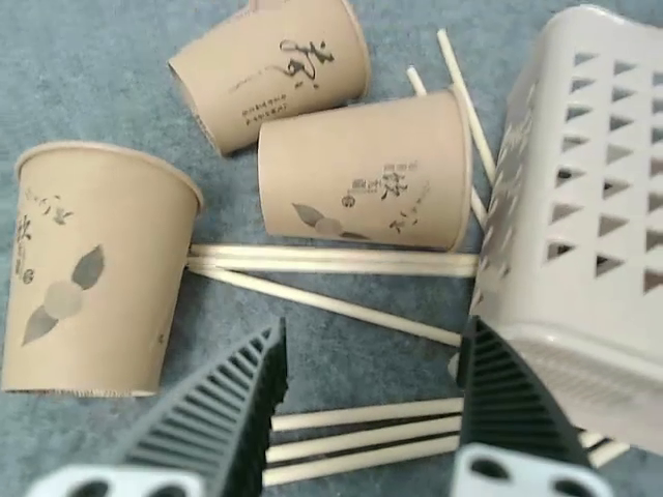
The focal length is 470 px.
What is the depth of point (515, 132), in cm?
21.1
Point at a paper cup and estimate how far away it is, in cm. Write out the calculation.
Pixel: (94, 269)
Edge pixels: (94, 394), (111, 145)
Apparent size = sqrt((111 - 94)^2 + (394 - 145)^2) = 250 px
Actual size: about 7.9 cm
Distance from the camera = focal length * actual size / apparent size = 470 * 7.9 / 250 = 14.9 cm
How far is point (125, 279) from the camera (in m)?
0.15
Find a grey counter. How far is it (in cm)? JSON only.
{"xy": [94, 62], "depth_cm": 23.1}
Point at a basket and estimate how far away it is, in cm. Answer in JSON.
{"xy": [580, 207], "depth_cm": 15.9}
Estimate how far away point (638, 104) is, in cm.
17.9
